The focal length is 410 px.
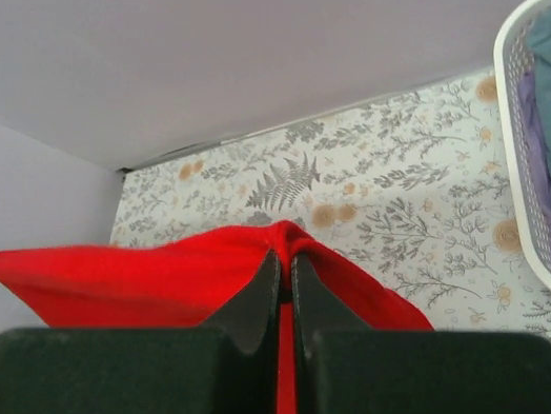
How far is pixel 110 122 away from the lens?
2.804 ft

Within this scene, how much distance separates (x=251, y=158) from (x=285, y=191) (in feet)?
0.39

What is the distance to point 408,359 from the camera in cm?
3.2

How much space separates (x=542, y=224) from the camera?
391 mm

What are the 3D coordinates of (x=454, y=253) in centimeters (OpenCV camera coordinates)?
(21.8, 5.6, 49.3)

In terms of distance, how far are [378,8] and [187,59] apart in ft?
0.97

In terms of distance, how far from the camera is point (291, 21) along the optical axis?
536 mm

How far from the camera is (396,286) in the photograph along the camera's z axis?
0.53 metres

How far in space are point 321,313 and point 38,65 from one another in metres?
0.78

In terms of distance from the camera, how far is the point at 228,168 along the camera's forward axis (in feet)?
2.67

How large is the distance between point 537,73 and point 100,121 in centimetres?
77.5

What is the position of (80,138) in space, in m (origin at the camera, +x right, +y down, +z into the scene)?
(-0.436, -0.154, 0.937)

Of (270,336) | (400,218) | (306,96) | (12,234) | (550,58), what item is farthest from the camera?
(12,234)

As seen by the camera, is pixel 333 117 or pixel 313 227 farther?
pixel 333 117

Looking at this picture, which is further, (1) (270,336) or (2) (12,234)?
(2) (12,234)

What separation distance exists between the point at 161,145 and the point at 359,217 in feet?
1.73

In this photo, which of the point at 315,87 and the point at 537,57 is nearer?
the point at 537,57

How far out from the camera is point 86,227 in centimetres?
102.5

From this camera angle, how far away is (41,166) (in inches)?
37.83

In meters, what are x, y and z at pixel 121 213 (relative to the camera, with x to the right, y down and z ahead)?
(-0.369, 0.015, 1.005)

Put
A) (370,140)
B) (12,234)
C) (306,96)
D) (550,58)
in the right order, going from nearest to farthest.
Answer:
1. (550,58)
2. (370,140)
3. (306,96)
4. (12,234)

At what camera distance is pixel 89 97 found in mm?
773

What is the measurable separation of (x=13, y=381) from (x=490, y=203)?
53.3 centimetres
